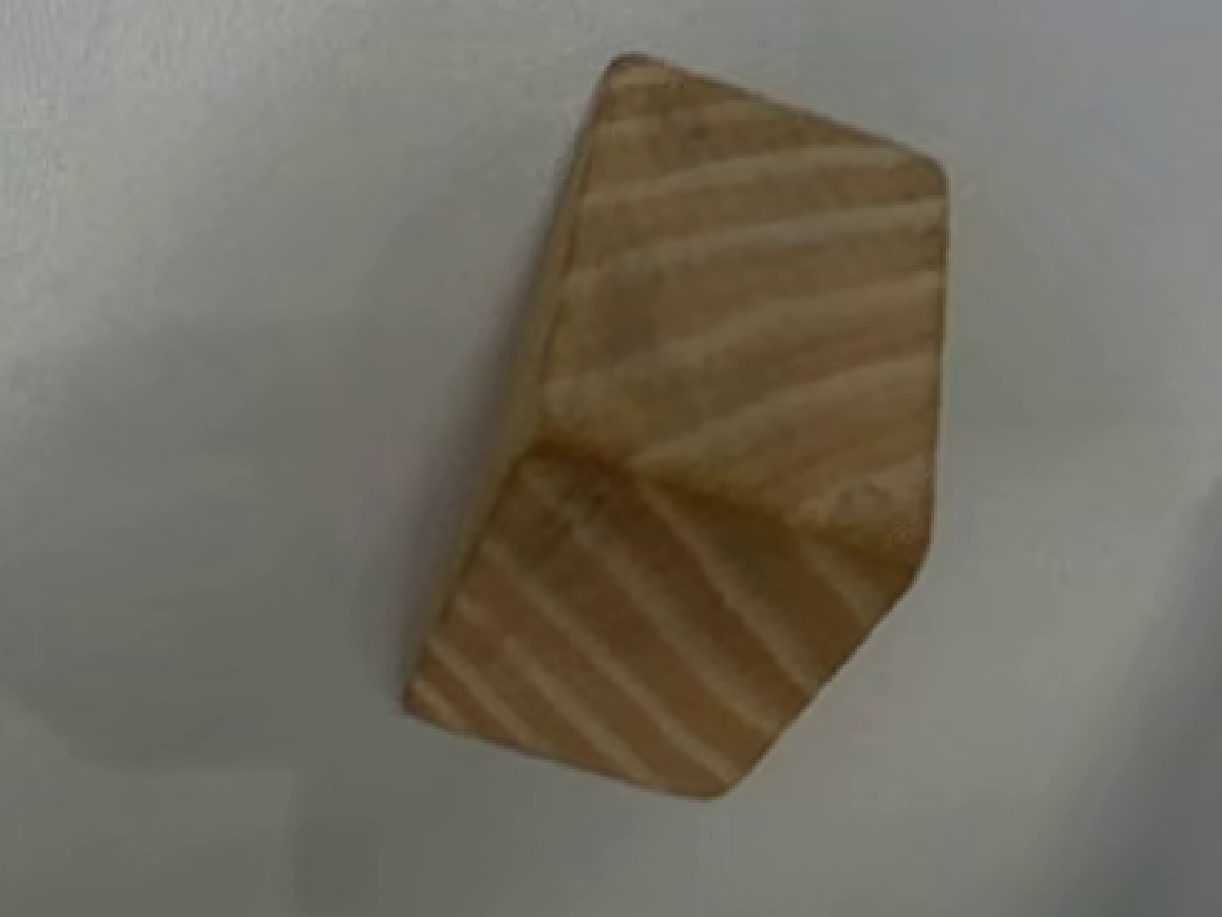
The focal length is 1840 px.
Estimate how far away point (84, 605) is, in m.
0.131
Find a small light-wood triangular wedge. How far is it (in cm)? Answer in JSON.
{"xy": [690, 431], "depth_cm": 10.8}
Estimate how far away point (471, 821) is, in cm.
13.5
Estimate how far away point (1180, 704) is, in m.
0.135
